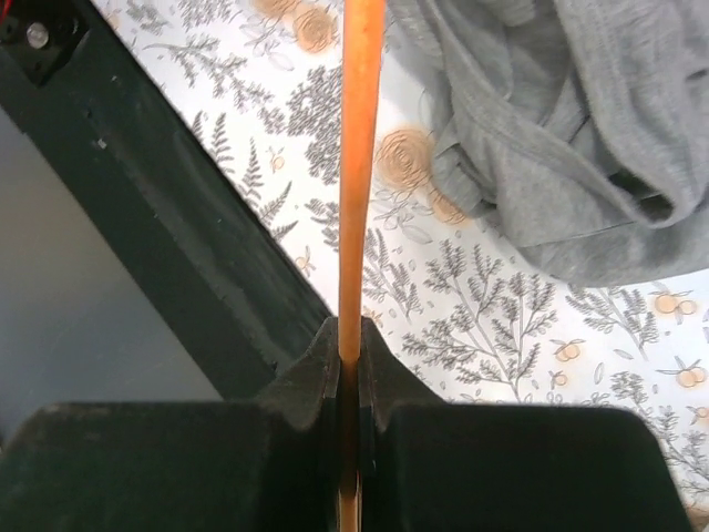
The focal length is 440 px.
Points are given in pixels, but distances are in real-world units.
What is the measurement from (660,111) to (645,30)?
0.034 m

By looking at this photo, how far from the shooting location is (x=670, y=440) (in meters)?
0.266

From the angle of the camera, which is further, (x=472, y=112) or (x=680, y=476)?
(x=680, y=476)

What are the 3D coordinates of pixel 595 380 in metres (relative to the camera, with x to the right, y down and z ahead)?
(0.152, 0.070, 0.273)

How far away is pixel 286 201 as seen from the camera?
0.313m

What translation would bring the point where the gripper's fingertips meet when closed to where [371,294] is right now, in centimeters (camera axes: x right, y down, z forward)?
(1.3, -0.3, 15.7)

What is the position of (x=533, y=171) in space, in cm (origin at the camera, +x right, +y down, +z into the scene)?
(8.8, -4.9, 21.4)

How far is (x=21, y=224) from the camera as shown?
15.41 inches

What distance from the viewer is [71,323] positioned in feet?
1.292

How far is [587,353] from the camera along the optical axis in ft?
0.892

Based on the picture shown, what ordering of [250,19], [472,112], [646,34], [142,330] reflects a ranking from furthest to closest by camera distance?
[142,330] → [250,19] → [472,112] → [646,34]

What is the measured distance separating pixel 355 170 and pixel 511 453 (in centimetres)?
5.7

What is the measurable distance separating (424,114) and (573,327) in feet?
0.538

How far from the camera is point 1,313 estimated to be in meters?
0.418

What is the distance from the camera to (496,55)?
210 mm

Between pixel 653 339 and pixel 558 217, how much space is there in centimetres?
11.1

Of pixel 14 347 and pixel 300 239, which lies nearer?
pixel 300 239

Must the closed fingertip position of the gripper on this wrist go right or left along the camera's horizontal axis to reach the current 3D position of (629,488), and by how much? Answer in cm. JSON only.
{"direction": "right", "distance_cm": 2.1}

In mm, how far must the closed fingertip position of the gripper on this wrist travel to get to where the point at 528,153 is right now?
131

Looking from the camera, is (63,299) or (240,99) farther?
(63,299)

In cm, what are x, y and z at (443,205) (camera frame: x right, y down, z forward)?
(5.8, -4.2, 28.2)

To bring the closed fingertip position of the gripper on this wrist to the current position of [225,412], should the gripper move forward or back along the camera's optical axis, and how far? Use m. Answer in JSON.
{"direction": "back", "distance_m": 0.115}

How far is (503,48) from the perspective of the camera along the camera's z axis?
8.13 inches

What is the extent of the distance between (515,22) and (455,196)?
9.9 cm

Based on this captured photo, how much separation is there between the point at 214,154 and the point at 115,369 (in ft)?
0.711

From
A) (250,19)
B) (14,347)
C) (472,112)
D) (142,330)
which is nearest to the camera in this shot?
(472,112)

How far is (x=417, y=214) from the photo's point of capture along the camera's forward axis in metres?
0.288
